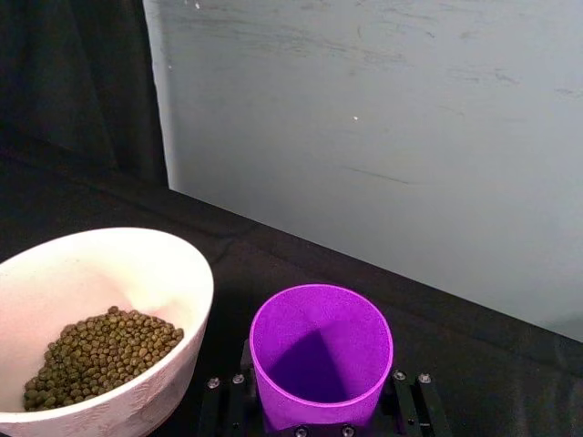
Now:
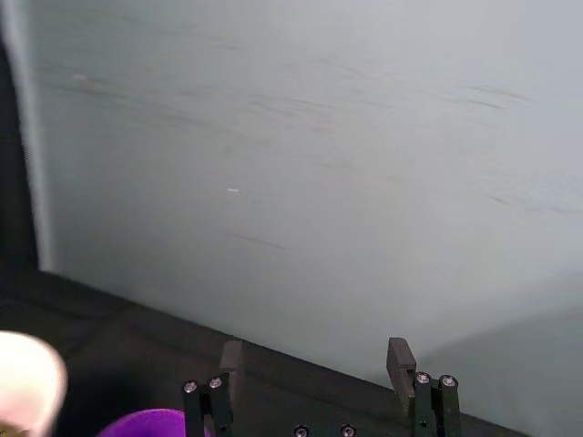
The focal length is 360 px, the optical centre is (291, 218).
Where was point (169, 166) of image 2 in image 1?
[289, 95]
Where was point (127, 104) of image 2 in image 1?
[247, 29]
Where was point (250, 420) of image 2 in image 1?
[401, 352]
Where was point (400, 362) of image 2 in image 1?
on the gripper
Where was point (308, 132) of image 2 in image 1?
[453, 39]
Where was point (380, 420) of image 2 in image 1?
[566, 375]
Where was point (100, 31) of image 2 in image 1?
out of view
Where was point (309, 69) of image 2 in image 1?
out of view
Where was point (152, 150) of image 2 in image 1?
[271, 79]
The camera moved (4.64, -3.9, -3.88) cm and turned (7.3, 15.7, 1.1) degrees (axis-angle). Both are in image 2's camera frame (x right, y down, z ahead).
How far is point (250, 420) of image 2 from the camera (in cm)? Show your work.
Same point in image 1: (401, 352)
Lens distortion: small
Without the rotation = (401, 352) rotated by (-7.3, -15.7, -1.1) degrees = (305, 398)
Shift in x = 305 - 250 = 55 px
Pixels from centre = 305 - 291 = 14 px
Depth = (focal length * move right - pixels from centre * move ahead) / shift = (360 * 4.64 - 14 * (-3.88)) / 55 = (1670.4 - (-54.32)) / 55 = 1724.72 / 55 = 31.4 cm
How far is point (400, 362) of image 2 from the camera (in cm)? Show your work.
Same point in image 1: it moves with the camera, so can't triangulate
Depth by eye: about 14.1 cm
